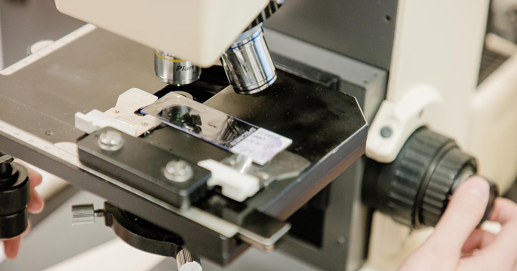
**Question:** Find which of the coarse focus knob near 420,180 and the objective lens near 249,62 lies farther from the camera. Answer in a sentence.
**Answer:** It's the coarse focus knob.

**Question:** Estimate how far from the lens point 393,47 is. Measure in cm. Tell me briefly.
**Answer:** Close to 44.8 centimetres.

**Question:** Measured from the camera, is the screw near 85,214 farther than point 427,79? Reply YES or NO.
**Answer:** NO

